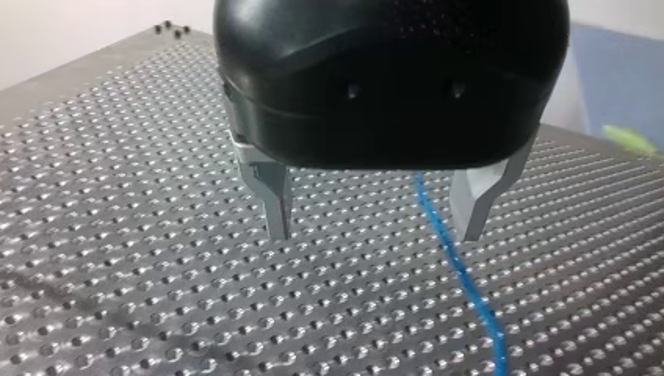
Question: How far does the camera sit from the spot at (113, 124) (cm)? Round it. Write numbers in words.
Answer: Forty-six centimetres

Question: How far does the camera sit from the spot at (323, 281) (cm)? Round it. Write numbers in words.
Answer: Thirty-four centimetres

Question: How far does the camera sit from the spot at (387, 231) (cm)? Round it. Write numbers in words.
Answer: Forty centimetres

